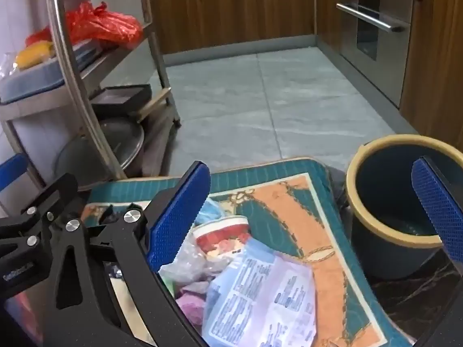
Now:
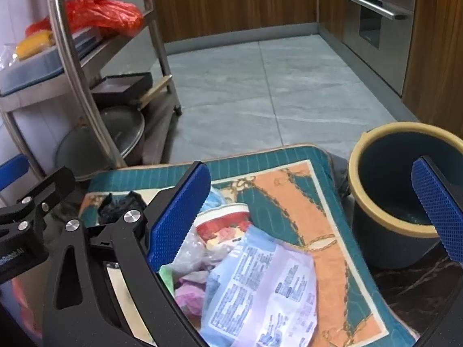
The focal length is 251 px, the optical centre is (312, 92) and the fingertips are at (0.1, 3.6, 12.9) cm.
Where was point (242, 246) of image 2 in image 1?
[241, 258]
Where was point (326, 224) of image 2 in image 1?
[325, 236]
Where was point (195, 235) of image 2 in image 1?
[195, 246]
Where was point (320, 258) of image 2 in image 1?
[319, 269]
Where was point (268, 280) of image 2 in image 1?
[267, 290]
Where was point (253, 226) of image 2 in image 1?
[253, 238]
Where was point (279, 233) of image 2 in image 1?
[278, 245]
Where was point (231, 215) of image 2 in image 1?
[230, 227]
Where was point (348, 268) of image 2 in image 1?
[347, 278]
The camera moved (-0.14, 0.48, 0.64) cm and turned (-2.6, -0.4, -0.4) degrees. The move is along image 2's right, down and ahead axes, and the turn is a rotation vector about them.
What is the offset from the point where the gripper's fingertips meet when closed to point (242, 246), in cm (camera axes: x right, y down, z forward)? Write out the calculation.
In image 1: (241, 258)
Lens distortion: too large to triangulate
Depth: about 24.4 cm
Right of the camera: about -8.2 cm
Down from the camera: about 18.0 cm
Offset = (right, down, depth) - fingertips = (-8.2, 18.0, 24.4) - (0.1, 3.6, 12.9) = (-8.3, 14.4, 11.5) cm
Between the fingers? no
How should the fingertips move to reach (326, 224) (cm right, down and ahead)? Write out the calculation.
In image 1: (325, 236)
Lens distortion: too large to triangulate
Depth: about 33.6 cm
Right of the camera: about 2.2 cm
Down from the camera: about 19.6 cm
Offset = (right, down, depth) - fingertips = (2.2, 19.6, 33.6) - (0.1, 3.6, 12.9) = (2.1, 16.0, 20.7) cm
Between the fingers? no
